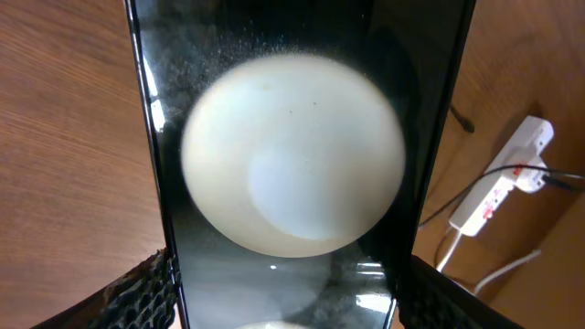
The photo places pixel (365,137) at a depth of 7.6 centimetres.
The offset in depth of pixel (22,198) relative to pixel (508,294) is -49.7 centimetres.
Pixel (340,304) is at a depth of 9.8 centimetres.
